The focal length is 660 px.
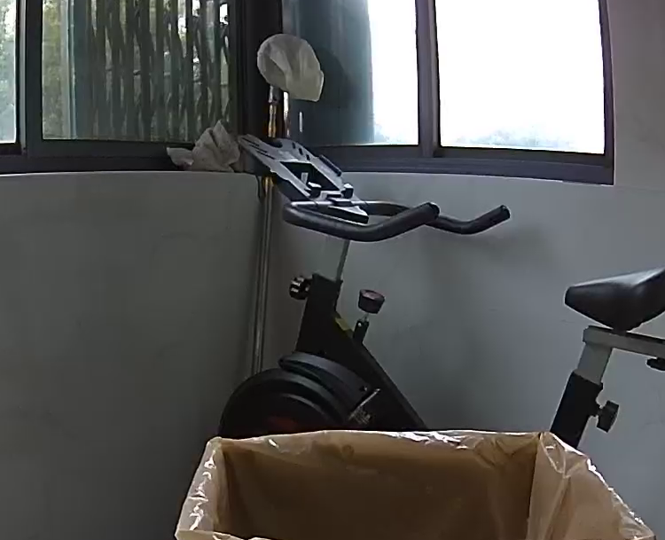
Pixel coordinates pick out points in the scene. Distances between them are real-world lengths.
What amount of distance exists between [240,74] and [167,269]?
0.716m

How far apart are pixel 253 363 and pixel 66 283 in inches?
24.58

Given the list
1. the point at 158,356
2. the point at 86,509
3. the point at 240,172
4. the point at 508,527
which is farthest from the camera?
the point at 240,172

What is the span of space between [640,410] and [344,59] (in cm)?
121.4

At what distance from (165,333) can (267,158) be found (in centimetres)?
48.0

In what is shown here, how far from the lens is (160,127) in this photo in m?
1.793

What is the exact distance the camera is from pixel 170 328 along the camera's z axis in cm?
155.9

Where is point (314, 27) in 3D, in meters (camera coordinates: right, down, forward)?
(-0.036, -0.729, 1.947)

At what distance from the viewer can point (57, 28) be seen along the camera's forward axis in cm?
151.5

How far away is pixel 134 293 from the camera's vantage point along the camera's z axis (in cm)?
146.9

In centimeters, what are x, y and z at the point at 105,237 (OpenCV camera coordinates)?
(-48.1, -8.0, 140.4)

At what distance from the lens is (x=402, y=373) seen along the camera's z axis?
1.669 m

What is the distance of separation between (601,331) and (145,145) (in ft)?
3.701

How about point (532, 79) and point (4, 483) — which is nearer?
point (4, 483)

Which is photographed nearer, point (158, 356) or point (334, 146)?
point (158, 356)

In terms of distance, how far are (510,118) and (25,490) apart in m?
1.422

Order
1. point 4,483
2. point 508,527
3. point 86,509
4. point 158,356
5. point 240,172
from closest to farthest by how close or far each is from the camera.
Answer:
point 508,527 < point 4,483 < point 86,509 < point 158,356 < point 240,172

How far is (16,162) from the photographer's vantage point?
52.55 inches

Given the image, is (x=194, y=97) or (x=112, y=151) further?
(x=194, y=97)

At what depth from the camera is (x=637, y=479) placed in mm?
1332

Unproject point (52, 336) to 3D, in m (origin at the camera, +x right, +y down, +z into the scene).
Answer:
(-0.565, 0.123, 1.297)

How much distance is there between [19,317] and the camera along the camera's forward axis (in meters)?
1.232

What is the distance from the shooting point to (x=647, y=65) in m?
1.326
